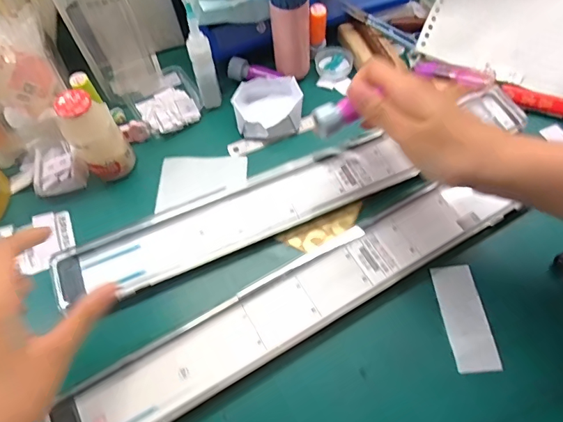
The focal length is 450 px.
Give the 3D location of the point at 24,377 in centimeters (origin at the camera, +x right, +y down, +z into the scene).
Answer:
(-15.3, 9.9, 27.0)

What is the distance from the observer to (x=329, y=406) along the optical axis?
0.339m

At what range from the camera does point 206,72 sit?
17.73 inches

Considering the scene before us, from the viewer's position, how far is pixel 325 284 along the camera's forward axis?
37.6 cm

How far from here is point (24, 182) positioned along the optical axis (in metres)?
0.456

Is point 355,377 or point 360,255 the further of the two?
point 360,255

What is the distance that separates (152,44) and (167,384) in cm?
37.1

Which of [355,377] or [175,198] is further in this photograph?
[175,198]

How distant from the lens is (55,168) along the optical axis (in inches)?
17.16

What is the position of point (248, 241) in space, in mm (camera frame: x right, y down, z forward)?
(-29, 27, 397)

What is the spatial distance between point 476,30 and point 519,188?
25.3 cm

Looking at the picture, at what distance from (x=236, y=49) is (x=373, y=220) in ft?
0.776

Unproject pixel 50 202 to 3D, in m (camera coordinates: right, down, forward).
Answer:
(-0.223, -0.008, 0.437)

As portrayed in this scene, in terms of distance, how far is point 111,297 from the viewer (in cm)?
32.6

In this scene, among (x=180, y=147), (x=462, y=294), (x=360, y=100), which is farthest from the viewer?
(x=180, y=147)

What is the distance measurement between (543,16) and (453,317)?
1.111 ft

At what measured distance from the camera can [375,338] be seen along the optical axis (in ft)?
1.165

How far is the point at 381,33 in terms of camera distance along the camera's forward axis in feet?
1.611

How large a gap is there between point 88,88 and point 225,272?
230 millimetres

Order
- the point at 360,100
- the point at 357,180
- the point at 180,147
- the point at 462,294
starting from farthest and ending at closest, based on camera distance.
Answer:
1. the point at 180,147
2. the point at 357,180
3. the point at 462,294
4. the point at 360,100

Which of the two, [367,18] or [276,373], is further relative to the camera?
[367,18]

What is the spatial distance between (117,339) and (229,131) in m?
0.227

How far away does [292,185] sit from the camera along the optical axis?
428 millimetres
